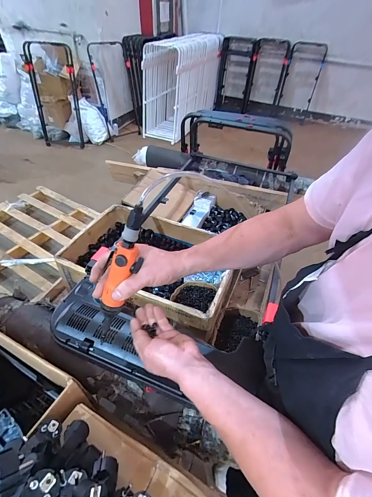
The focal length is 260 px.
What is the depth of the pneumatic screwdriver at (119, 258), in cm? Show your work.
Edge pixels: (142, 211), (100, 303)
True span parallel to the image plane ≈ 16.7 cm
Apparent span = √((142 - 100)² + (303 - 211)²) = 101 px
Distance = focal length · true span / apparent span = 260 · 16.7 / 101 = 43.0 cm
